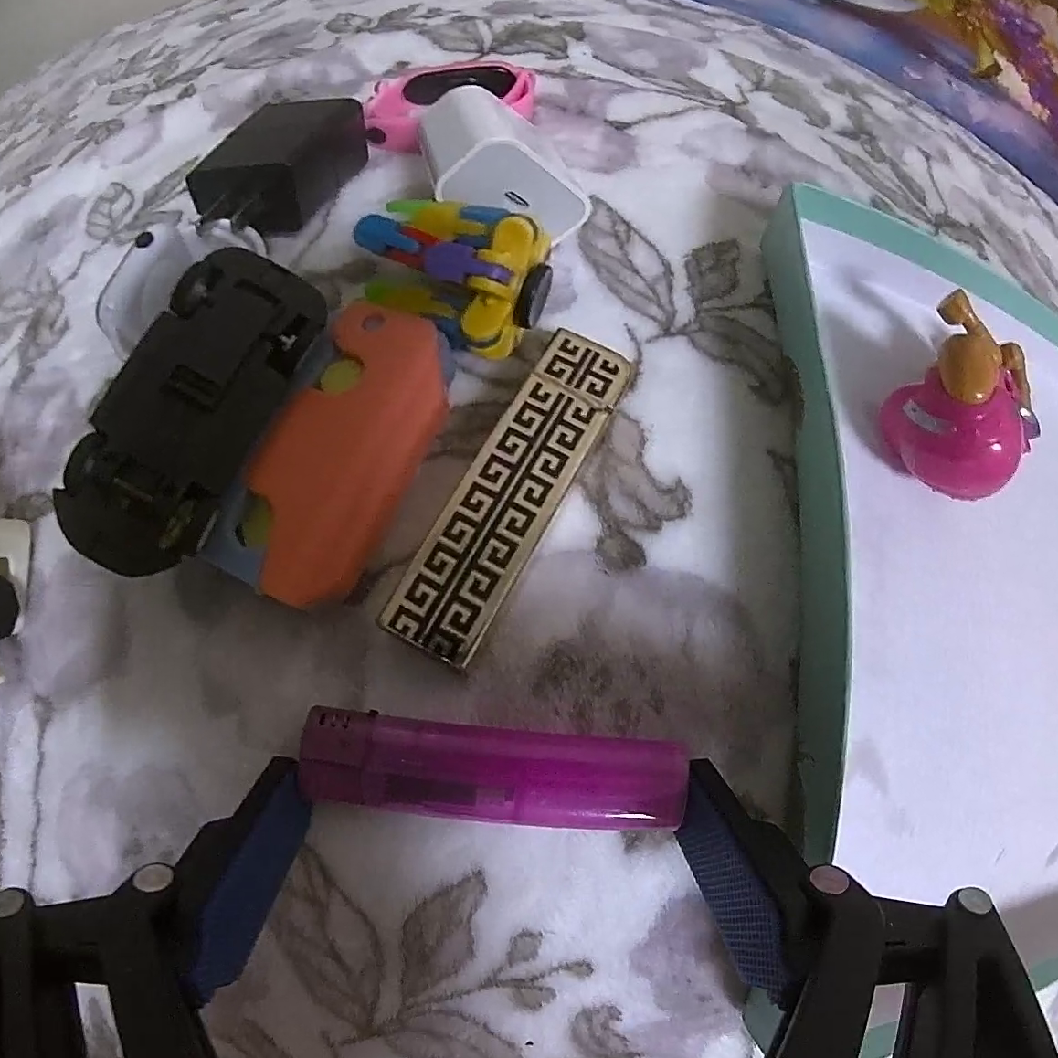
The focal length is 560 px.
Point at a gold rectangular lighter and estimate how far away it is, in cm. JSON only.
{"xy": [507, 499], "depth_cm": 11.1}
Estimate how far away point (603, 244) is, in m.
0.14
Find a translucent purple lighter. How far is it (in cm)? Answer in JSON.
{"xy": [493, 777], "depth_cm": 10.3}
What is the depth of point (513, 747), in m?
0.11
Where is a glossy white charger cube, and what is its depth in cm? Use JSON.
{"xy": [507, 165], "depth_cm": 10.5}
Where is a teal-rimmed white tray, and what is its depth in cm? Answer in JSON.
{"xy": [822, 481], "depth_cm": 10.4}
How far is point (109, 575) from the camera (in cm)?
12.6
